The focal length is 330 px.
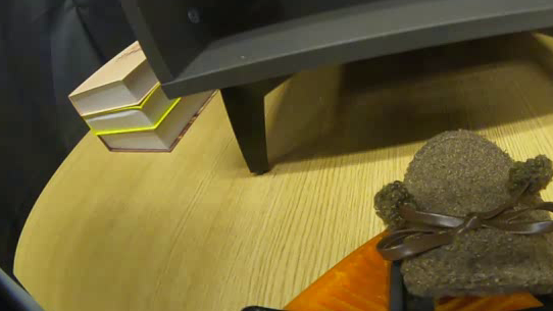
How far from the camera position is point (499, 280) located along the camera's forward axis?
77 millimetres

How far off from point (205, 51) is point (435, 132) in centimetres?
20.3

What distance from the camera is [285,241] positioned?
235 millimetres

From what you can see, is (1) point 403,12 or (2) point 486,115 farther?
(2) point 486,115

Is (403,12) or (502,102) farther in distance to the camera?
(502,102)

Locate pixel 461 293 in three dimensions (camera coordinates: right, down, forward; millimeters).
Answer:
(49, 51, 82)

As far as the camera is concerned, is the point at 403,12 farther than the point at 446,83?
No

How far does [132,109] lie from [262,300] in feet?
0.911

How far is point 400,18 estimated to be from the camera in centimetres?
18.1

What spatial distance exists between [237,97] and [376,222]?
14.4 centimetres

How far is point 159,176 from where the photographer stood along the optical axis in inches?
14.34

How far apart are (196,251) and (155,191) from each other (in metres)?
0.115

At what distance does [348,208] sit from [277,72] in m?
0.117

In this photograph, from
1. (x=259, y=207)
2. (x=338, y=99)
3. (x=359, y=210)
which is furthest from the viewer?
(x=338, y=99)

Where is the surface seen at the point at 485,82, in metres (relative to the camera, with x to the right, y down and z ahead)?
(0.197, -0.078, 0.266)

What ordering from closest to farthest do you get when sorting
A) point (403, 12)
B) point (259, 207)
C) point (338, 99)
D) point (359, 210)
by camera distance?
1. point (403, 12)
2. point (359, 210)
3. point (259, 207)
4. point (338, 99)

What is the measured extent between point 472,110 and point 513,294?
0.732ft

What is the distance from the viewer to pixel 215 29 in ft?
0.914

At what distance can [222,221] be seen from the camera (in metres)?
0.275

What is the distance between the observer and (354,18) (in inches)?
8.09

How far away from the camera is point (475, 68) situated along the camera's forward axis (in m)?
0.285

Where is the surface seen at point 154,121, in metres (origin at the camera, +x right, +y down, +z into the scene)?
(-0.150, -0.037, 0.384)

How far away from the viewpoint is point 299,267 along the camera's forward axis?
0.702 feet
